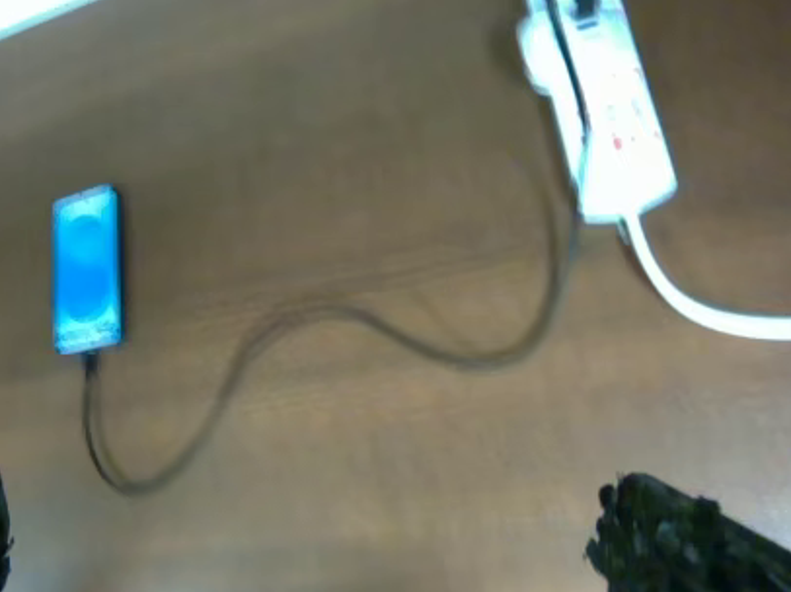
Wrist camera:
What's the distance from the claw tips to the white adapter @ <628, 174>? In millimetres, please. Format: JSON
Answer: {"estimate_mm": 429}
